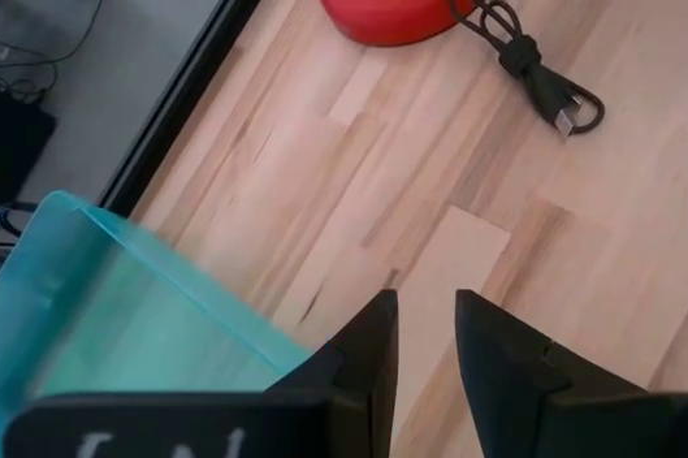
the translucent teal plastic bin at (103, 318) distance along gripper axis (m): 0.203
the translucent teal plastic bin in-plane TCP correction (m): 0.248 to the left, then 0.124 down
